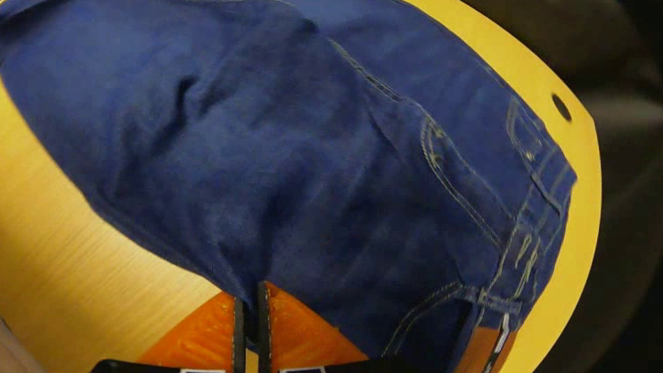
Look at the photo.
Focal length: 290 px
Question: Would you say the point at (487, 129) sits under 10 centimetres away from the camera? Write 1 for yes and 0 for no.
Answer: 0

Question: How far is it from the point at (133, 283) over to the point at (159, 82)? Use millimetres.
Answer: Somewhere around 151 millimetres.

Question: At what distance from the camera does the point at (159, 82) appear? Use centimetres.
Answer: It's roughly 15.7 centimetres from the lens.

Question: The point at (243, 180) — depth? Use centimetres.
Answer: Somewhere near 15.2 centimetres.

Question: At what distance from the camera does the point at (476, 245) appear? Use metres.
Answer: That's 0.176 metres.

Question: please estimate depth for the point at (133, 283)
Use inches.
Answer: It's 5.1 inches away.

